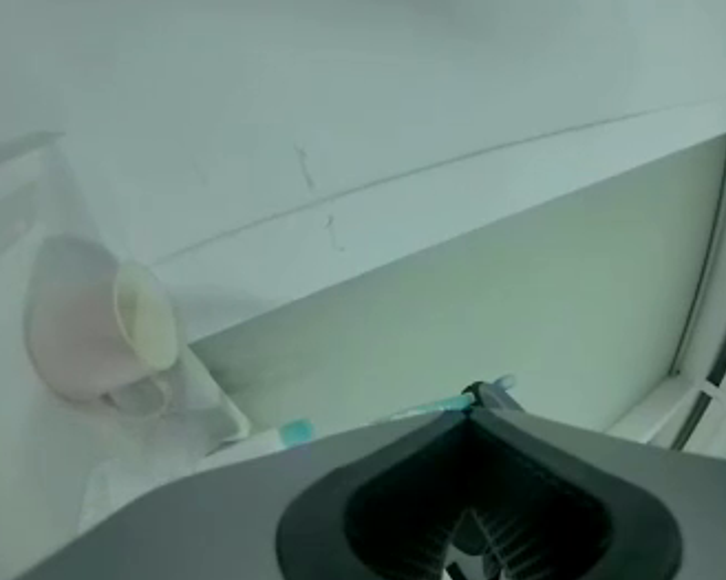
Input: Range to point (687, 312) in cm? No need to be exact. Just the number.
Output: 117
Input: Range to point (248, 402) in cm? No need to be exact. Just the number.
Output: 65
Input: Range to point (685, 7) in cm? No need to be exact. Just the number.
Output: 28
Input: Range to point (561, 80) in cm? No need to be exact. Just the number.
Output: 32
